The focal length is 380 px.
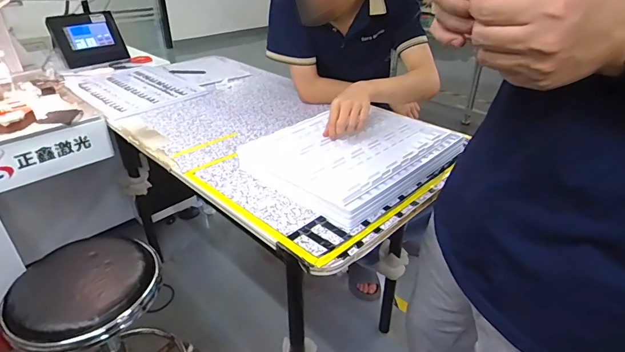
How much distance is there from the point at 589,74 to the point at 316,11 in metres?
0.781

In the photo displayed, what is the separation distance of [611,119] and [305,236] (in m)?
0.417

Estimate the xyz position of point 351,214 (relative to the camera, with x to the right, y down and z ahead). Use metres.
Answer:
(0.063, 0.062, 0.625)

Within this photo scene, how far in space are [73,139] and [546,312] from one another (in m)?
1.081

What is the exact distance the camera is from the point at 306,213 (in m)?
0.676

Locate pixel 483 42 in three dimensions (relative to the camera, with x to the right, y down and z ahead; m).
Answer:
(0.133, -0.104, 0.300)

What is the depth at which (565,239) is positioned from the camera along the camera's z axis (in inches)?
16.09

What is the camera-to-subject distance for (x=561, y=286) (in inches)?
16.61

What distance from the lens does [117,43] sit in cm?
156.6

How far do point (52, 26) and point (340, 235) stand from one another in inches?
57.86

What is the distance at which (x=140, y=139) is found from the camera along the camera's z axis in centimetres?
93.9

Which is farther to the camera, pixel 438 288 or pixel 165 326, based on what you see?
pixel 165 326

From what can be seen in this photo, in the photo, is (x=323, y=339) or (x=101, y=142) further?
(x=323, y=339)

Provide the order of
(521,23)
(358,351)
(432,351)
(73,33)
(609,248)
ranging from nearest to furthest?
(521,23) < (609,248) < (432,351) < (358,351) < (73,33)

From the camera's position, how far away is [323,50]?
42.09 inches

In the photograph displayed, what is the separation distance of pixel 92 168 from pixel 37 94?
0.539m

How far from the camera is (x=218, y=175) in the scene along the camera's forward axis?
0.792 meters

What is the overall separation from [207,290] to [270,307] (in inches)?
9.80

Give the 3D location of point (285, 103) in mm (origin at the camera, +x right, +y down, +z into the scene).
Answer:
(-81, -221, 1164)

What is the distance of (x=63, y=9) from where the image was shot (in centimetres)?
158.2

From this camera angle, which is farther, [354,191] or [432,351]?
[432,351]

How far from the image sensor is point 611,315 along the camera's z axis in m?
0.395

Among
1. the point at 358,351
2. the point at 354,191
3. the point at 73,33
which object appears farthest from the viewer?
the point at 73,33
